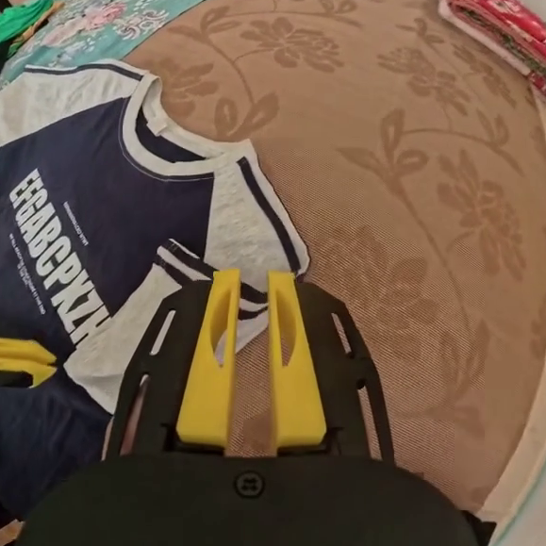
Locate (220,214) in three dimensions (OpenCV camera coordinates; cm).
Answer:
(-5.7, -6.4, 28.1)

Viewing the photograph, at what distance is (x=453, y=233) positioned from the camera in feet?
1.00

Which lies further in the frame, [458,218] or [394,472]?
[458,218]

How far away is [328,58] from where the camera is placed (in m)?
0.36

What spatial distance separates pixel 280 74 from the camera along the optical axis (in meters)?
0.34

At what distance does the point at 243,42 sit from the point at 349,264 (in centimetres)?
41.6

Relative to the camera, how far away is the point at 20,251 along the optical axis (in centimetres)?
25.6

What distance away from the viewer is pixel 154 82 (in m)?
0.31

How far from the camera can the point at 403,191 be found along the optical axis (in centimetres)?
30.9

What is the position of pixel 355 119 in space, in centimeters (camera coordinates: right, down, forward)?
(11.8, -21.2, 32.9)

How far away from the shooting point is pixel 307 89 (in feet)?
1.11

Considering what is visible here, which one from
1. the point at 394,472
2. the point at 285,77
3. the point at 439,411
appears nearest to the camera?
the point at 394,472

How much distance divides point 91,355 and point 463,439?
1.517 ft

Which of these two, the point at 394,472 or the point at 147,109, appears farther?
the point at 147,109

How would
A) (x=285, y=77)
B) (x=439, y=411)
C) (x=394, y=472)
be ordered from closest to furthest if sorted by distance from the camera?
(x=394, y=472), (x=439, y=411), (x=285, y=77)

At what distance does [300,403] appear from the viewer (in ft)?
0.22

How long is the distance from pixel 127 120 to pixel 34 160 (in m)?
0.17

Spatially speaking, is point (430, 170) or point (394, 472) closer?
point (394, 472)

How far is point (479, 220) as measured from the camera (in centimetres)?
31.2

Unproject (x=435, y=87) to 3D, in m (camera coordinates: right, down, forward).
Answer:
(0.301, -0.332, 0.365)

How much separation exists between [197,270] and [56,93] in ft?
1.47

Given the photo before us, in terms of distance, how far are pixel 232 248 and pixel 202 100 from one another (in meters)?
0.23

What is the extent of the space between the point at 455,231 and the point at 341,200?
0.16m
